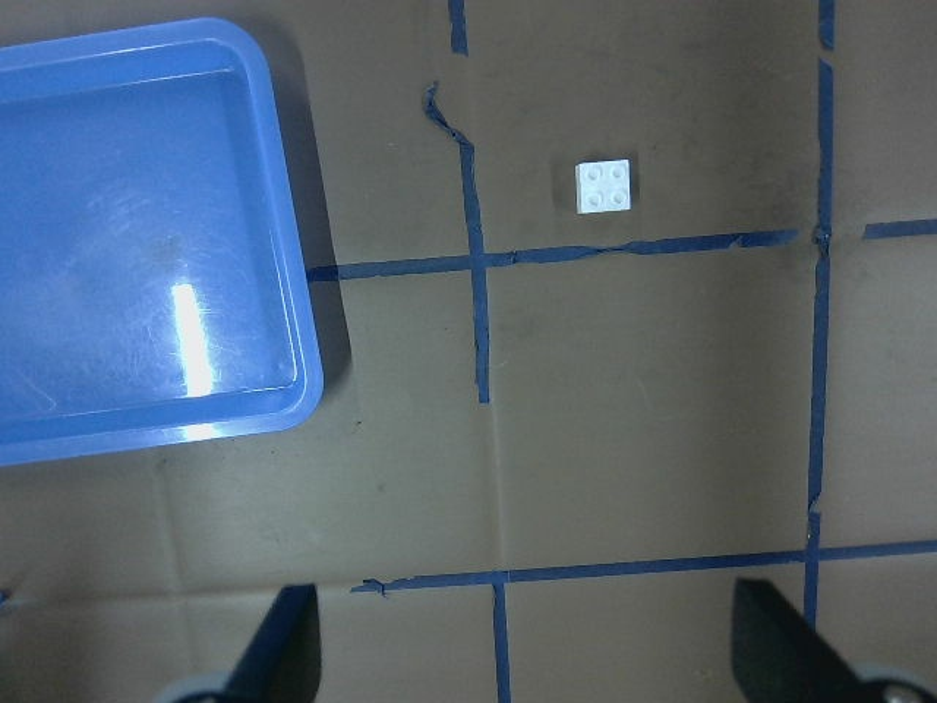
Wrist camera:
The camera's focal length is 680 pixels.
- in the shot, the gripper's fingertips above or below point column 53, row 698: above
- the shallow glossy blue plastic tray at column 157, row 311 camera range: 0.479 m
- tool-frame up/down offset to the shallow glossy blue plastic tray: 0.050 m up
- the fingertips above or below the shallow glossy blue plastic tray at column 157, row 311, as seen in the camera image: below
